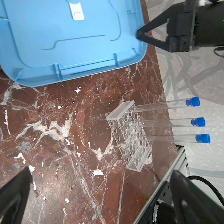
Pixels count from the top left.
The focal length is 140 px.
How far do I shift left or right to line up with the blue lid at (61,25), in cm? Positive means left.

5.9

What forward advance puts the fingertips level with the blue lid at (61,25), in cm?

19.8

